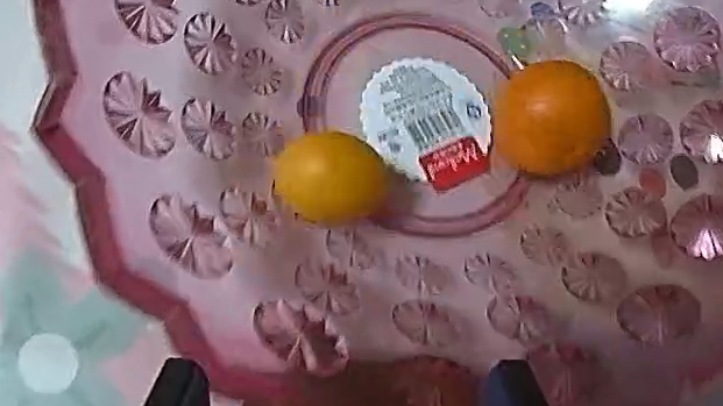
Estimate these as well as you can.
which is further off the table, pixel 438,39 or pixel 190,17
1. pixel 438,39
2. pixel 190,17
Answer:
2
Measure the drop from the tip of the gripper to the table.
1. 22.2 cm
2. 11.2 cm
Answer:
2
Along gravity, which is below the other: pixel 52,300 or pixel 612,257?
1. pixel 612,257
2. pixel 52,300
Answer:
2
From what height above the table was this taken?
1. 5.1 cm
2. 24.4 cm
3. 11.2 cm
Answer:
2
